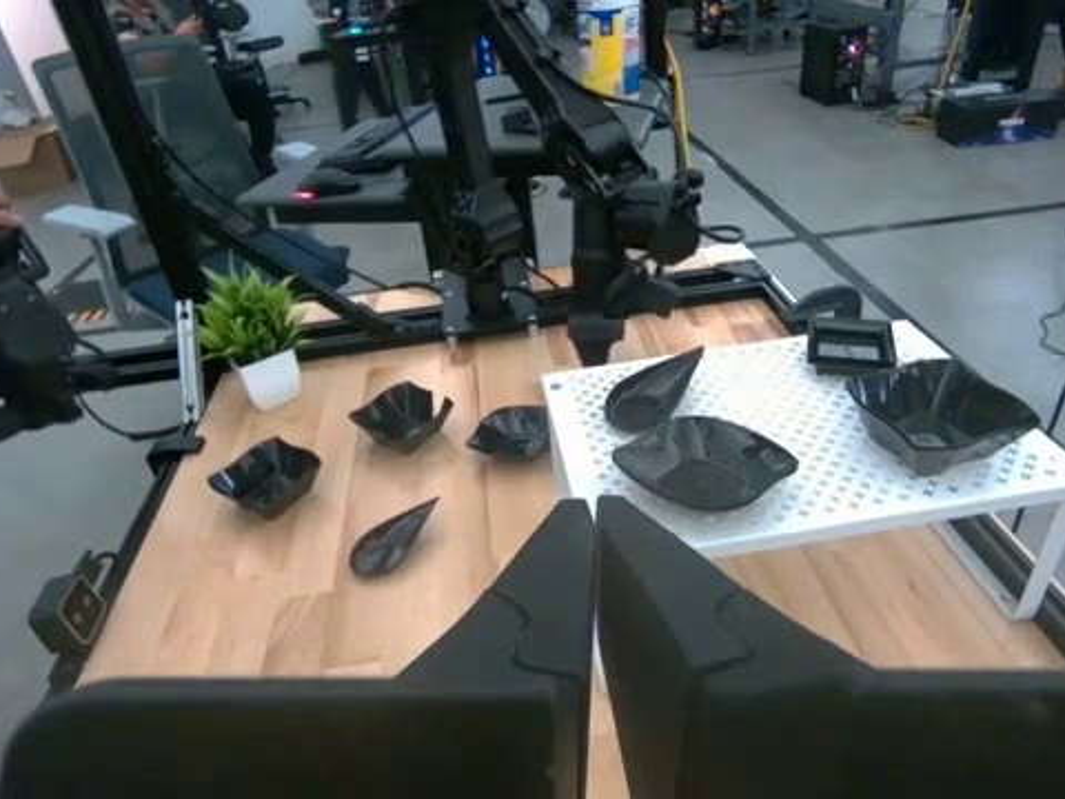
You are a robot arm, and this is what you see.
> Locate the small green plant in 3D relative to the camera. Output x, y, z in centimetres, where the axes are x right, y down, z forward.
(-30.2, -7.8, 78.8)
